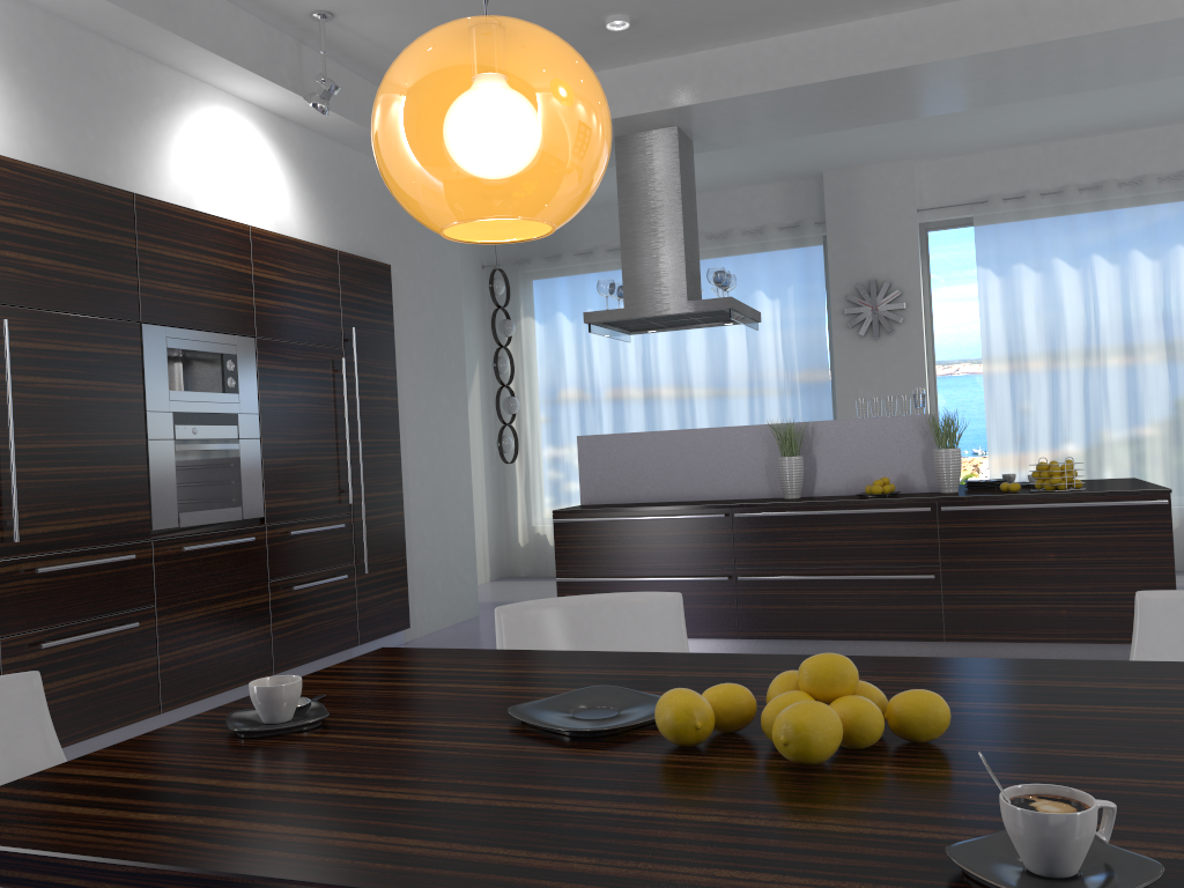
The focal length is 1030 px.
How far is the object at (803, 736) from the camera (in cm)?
129.2
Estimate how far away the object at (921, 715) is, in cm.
135.7
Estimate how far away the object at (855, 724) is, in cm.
134.5
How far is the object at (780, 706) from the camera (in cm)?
137.3
